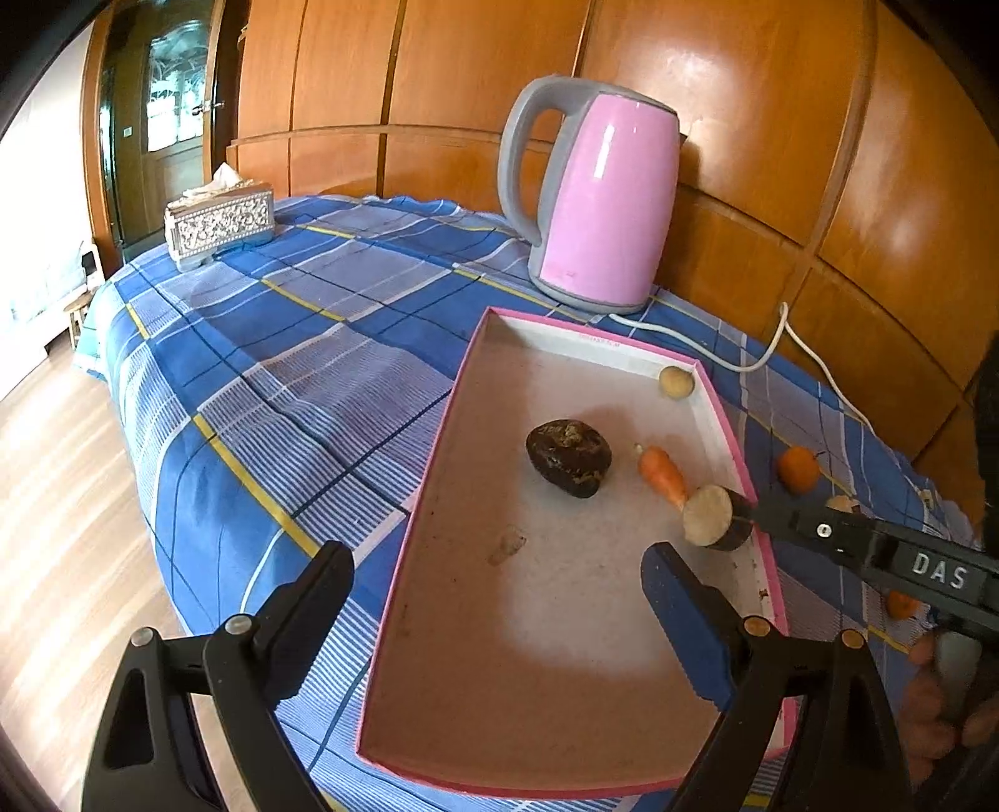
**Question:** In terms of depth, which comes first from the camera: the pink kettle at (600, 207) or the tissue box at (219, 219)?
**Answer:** The pink kettle.

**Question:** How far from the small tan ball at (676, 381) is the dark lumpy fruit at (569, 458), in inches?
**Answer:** 5.9 inches.

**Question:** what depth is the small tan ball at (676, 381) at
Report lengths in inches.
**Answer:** 11.4 inches.

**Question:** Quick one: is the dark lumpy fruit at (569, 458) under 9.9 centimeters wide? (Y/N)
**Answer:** Y.

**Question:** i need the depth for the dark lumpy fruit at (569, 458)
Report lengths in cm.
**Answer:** 20.0 centimeters.

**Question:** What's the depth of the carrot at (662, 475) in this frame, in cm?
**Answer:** 21.4 centimeters.

